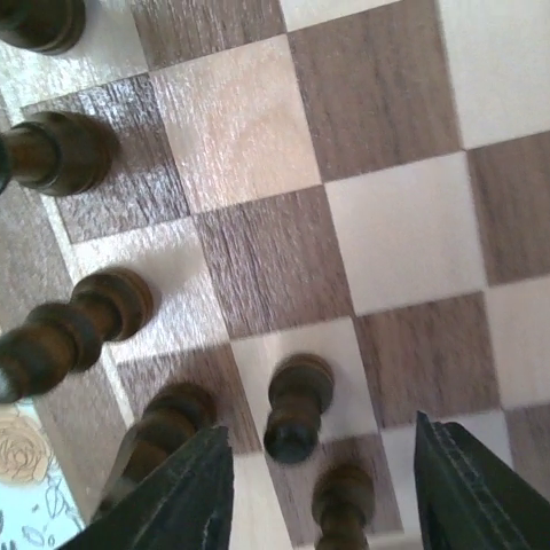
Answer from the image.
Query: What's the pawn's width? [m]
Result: roughly 0.012 metres
